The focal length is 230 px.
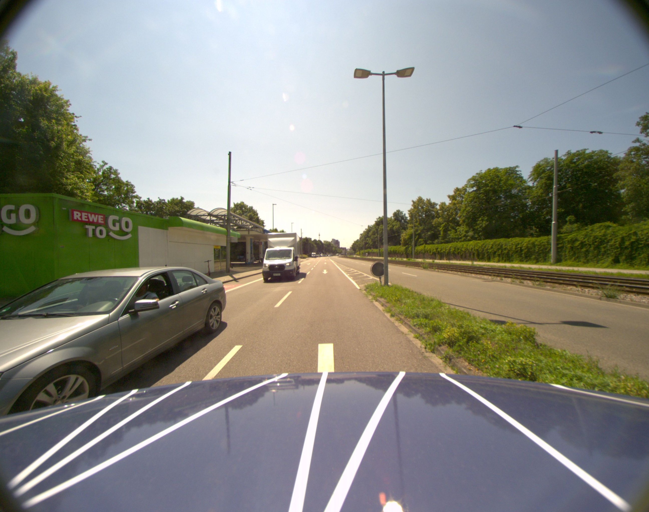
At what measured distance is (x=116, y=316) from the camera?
9.84 ft

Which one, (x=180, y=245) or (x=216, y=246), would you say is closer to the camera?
(x=180, y=245)

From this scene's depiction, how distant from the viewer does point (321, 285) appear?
1241cm

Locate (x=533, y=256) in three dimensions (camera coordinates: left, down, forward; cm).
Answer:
(-2115, -19, 2323)

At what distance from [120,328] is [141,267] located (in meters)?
11.8

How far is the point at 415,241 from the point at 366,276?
41.0 metres

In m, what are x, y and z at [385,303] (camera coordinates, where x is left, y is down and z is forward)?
(-1.79, 1.34, 6.83)

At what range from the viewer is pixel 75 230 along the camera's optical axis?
8.84m

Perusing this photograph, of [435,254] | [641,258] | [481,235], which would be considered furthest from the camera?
[435,254]

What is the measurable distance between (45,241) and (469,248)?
39809 mm

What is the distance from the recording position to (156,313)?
3.29 m

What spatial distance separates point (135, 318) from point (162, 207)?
176 ft

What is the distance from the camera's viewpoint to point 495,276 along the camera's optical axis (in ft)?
47.7

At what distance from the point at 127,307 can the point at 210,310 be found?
5.82ft

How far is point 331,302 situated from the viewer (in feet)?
25.8

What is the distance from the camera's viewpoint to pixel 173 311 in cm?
357

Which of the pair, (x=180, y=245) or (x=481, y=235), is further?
(x=481, y=235)

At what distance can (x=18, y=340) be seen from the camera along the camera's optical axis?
2.26 metres

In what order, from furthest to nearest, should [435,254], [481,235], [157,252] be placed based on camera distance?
[435,254]
[481,235]
[157,252]

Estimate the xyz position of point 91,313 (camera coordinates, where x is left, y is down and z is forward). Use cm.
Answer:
(358, 84, 348)

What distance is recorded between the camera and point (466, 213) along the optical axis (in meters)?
37.5

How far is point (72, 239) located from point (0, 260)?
7.00 feet

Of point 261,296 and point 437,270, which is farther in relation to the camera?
point 437,270
